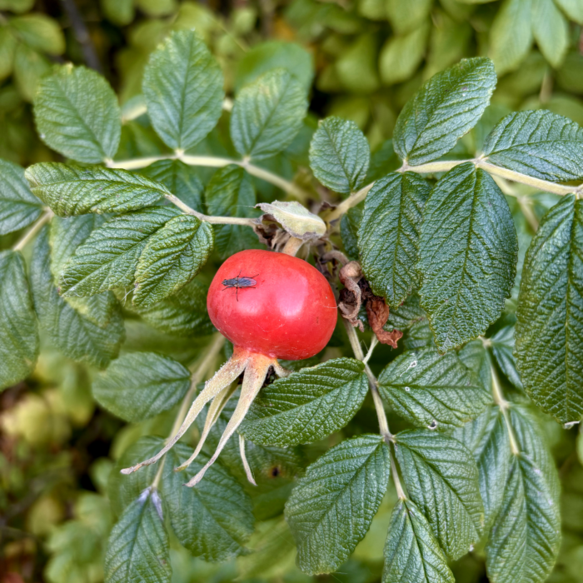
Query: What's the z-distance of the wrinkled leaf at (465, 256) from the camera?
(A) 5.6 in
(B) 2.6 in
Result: A
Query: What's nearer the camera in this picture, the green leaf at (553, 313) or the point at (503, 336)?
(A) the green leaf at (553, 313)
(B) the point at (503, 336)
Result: A
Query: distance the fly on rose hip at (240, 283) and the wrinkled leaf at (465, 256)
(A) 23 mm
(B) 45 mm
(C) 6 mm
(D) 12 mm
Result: B
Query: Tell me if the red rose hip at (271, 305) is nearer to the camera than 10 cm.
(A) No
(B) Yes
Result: A
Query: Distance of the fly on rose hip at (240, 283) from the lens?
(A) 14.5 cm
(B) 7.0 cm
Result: A
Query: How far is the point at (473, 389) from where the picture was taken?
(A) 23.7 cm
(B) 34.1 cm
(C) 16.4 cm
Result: C
